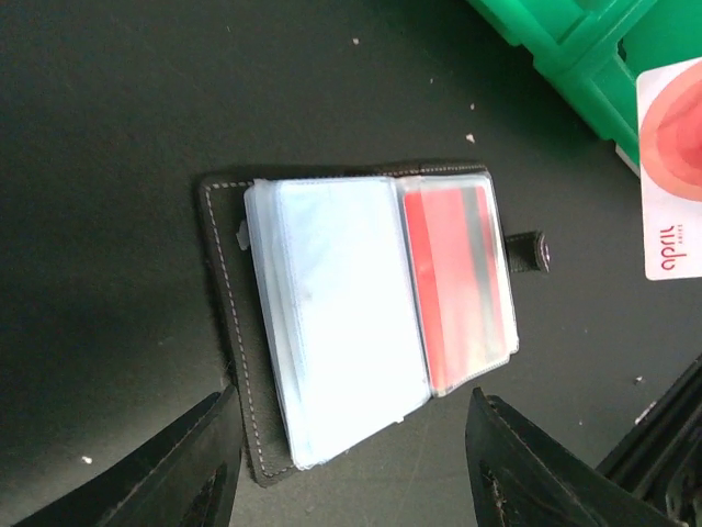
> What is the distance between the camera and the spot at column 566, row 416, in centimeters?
26.9 centimeters.
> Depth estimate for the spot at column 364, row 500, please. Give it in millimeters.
171 millimeters.
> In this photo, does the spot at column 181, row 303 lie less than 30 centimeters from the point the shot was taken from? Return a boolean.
True
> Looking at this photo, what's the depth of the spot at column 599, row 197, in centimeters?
31.4 centimeters.
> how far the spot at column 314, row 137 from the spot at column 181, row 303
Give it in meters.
0.079 meters.
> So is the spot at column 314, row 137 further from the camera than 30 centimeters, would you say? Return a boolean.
False
